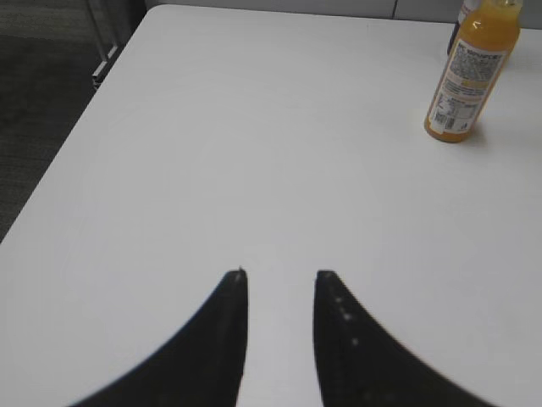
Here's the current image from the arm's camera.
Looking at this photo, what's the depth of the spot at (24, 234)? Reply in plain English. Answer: The camera is separated from the spot at (24, 234) by 42.9cm.
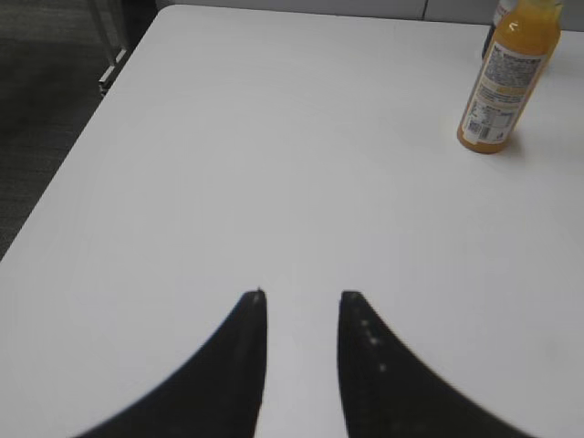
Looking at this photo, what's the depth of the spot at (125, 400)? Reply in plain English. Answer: The camera is separated from the spot at (125, 400) by 33.9cm.
